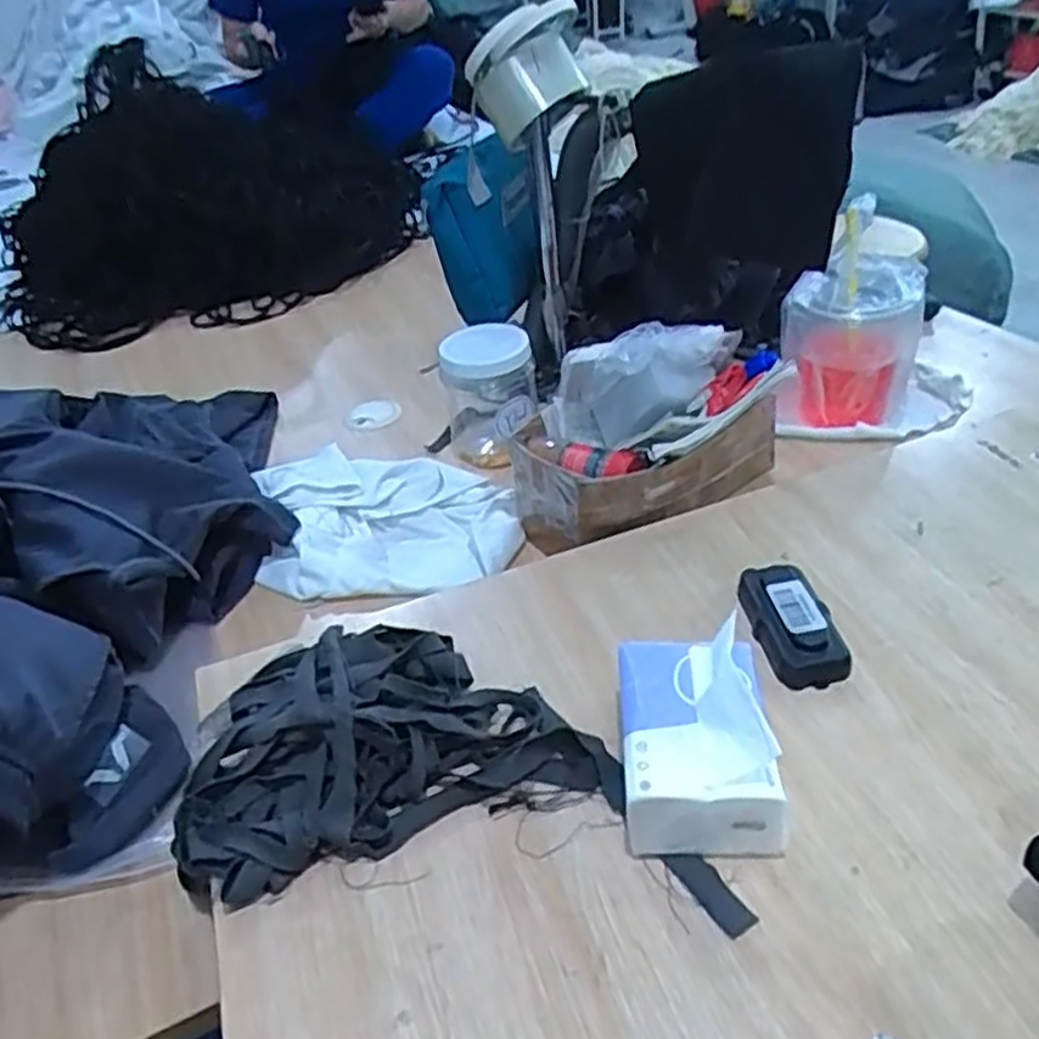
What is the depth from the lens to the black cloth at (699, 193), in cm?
92.5
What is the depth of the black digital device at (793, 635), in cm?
62.1
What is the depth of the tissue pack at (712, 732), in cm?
52.1
